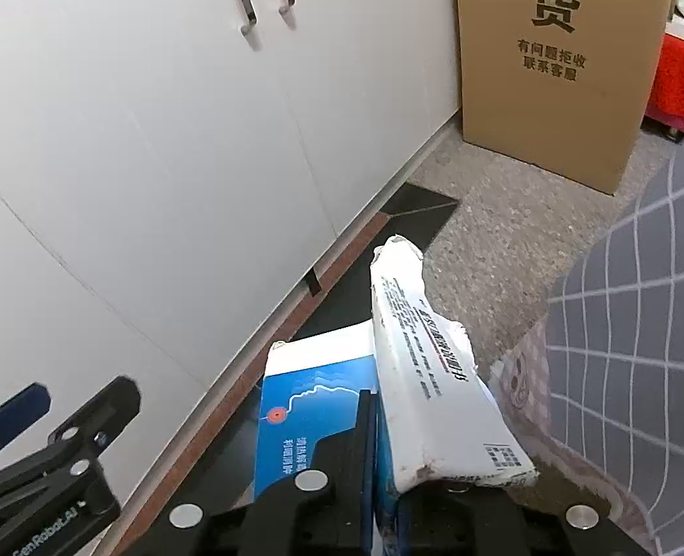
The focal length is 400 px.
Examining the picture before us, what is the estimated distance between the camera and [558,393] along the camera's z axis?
0.908 ft

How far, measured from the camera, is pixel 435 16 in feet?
2.36

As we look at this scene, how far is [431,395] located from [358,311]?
0.71 metres

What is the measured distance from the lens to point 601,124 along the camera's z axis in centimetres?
71.5

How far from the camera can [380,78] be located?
0.69m

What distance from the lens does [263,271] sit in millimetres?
683

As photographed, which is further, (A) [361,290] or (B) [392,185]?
(B) [392,185]

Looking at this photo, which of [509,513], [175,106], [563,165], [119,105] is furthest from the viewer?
[563,165]

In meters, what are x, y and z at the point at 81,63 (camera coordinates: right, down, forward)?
(-0.272, -0.222, 0.306)

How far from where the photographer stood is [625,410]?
0.18 metres

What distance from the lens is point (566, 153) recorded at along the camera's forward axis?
83.2 cm

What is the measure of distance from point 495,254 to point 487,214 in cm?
11.7

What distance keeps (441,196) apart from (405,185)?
98mm

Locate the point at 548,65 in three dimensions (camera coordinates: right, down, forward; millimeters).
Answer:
(426, -467, 697)

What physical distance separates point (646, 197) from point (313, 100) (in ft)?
1.77

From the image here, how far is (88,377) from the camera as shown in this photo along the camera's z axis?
46.4 centimetres

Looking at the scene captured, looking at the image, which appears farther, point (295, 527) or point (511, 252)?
point (511, 252)
